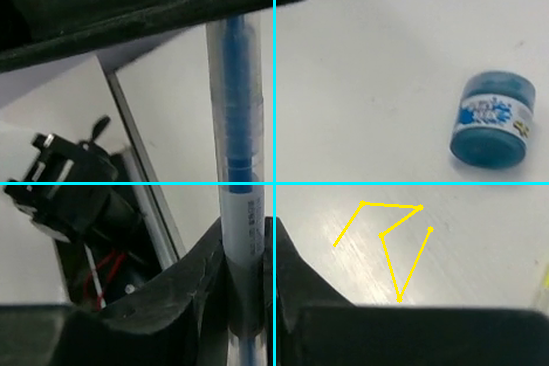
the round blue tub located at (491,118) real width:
7cm
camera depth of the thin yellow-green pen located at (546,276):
38cm
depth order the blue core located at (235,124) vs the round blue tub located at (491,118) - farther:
the round blue tub
